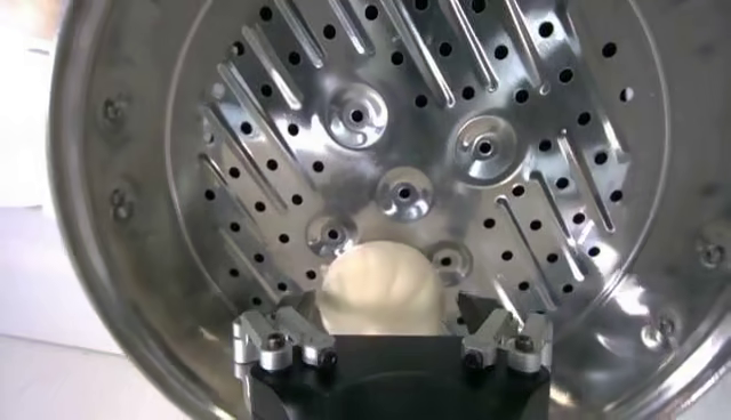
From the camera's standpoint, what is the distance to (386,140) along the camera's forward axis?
0.216 meters

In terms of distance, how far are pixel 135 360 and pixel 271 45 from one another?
176 mm

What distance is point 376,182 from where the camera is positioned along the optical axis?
225 millimetres

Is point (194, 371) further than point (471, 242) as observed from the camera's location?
No

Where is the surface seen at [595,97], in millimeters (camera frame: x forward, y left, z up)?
(199, -120, 62)

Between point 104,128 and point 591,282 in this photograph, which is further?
point 591,282

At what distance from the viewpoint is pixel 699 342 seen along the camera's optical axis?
17.8cm

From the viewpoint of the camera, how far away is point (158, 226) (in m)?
0.212

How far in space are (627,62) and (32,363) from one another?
0.665m

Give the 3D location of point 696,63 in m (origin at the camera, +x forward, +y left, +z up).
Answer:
(0.165, -0.143, 0.066)

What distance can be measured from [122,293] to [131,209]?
0.042 meters

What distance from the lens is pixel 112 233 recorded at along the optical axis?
18.1 centimetres

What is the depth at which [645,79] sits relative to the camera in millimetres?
191

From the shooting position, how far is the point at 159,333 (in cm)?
19.5

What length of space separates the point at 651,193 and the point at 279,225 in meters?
0.217

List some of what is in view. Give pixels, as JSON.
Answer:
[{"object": "cream-white dome-shaped baozi", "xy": [379, 288]}]

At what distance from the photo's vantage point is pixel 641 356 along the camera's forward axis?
198 mm

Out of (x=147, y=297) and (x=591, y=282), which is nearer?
(x=147, y=297)
